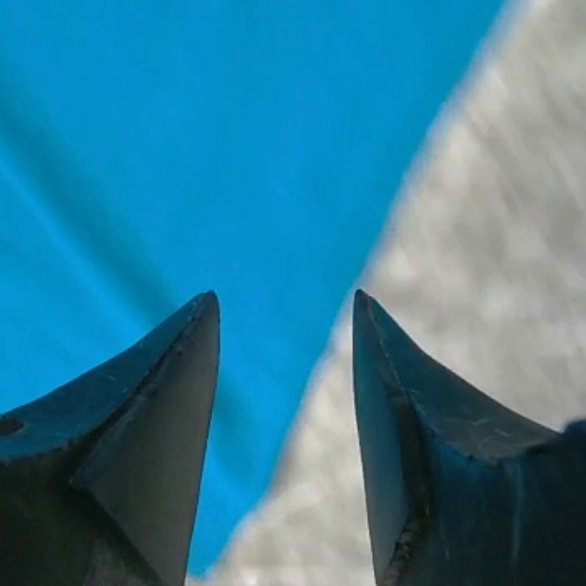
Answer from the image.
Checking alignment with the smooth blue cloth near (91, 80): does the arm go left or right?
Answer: Left
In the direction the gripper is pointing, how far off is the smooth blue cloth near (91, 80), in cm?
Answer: 10 cm
